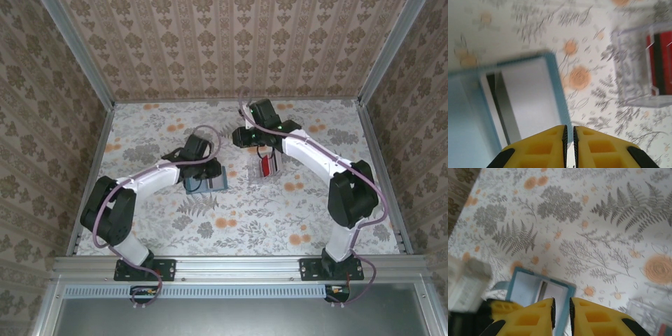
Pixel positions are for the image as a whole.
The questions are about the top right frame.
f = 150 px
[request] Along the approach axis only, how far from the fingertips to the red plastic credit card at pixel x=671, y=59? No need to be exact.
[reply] around 0.11 m
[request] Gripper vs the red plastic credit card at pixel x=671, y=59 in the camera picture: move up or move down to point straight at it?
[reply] up
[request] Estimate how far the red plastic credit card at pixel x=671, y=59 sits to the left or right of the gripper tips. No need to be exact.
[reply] 0.13 m to the right
